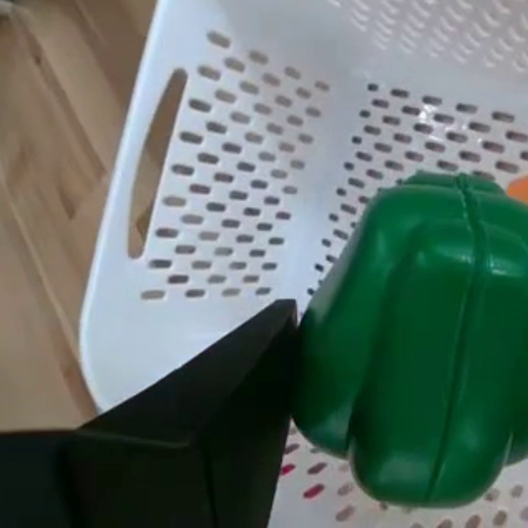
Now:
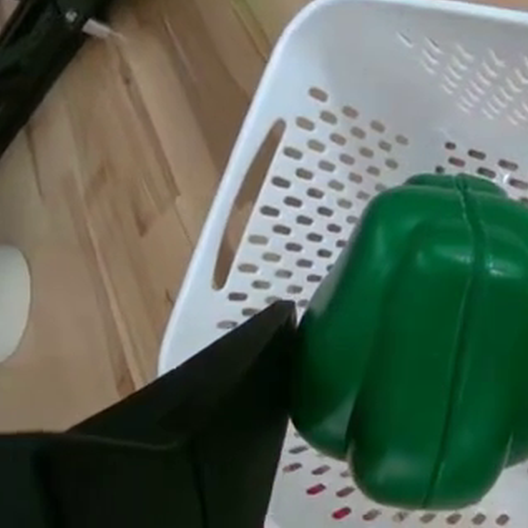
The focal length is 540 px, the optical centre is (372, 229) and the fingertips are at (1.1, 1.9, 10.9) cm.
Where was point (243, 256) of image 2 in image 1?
[159, 220]
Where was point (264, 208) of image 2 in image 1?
[176, 166]
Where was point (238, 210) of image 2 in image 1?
[146, 170]
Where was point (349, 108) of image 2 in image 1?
[257, 53]
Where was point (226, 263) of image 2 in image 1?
[140, 229]
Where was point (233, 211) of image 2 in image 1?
[140, 172]
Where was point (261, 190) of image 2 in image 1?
[169, 146]
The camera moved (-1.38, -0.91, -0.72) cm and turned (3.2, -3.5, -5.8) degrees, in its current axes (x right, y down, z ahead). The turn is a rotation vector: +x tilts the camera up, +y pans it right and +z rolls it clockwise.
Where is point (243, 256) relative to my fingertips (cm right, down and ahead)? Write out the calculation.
Same point in image 1: (159, 220)
Lens distortion: small
Without the rotation = (159, 220) rotated by (-3.2, 3.5, 5.8) degrees = (197, 231)
Shift in x = 197 - 243 = -46 px
Pixels from centre = 197 - 372 = -175 px
Depth = (focal length * move right - pixels from centre * move ahead) / shift = (540 * (-1.38) - (-175) * (-0.72)) / (-46) = (-745.2 - 126) / (-46) = -871.2 / (-46) = 18.9 cm
Right of the camera = (x - centre x) * depth / focal length = (243 - 372) * 18.9 / 540 = -4.5 cm
Down from the camera = (y - centre y) * depth / focal length = (256 - 229) * 18.9 / 540 = 0.9 cm
From the fingertips = (right, down, depth) - fingertips = (-4.5, 0.9, 18.9) - (1.1, 1.9, 10.9) = (-5.6, -1.0, 8.0) cm
Would closing now pinch that exact spot? no
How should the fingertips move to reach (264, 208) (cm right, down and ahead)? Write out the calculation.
Same point in image 1: (176, 166)
Lens distortion: small
Without the rotation = (176, 166) rotated by (-3.2, 3.5, 5.8) degrees = (219, 180)
Shift in x = 219 - 264 = -45 px
Pixels from centre = 219 - 372 = -153 px
Depth = (focal length * move right - pixels from centre * move ahead) / shift = (540 * (-1.38) - (-153) * (-0.72)) / (-45) = (-745.2 - 110.16) / (-45) = -855.36 / (-45) = 19.0 cm
Right of the camera = (x - centre x) * depth / focal length = (264 - 372) * 19.0 / 540 = -3.8 cm
Down from the camera = (y - centre y) * depth / focal length = (208 - 229) * 19.0 / 540 = -0.7 cm
From the fingertips = (right, down, depth) - fingertips = (-3.8, -0.7, 19.0) - (1.1, 1.9, 10.9) = (-4.9, -2.6, 8.1) cm
Would closing now pinch that exact spot? no
